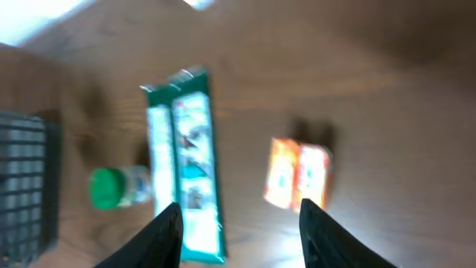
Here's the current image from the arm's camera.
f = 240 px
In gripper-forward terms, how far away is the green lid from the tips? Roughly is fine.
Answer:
0.24 meters
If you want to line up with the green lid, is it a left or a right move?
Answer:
left
